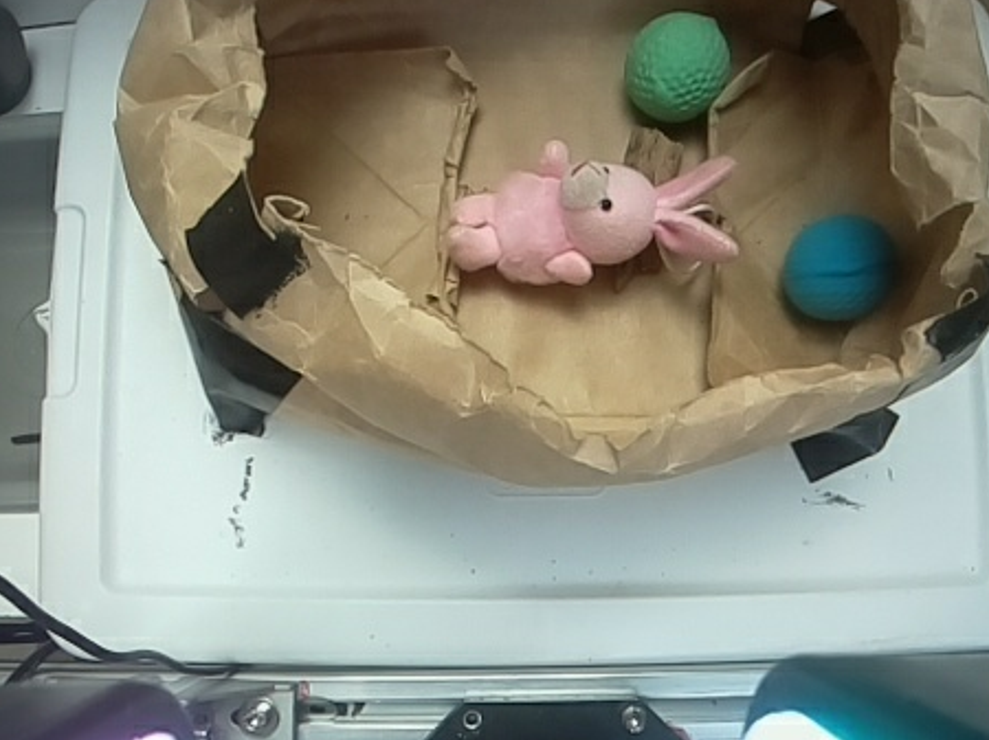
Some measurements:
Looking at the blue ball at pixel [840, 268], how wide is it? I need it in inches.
1.6 inches or so.

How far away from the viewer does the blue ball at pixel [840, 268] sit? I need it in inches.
Looks like 10.5 inches.

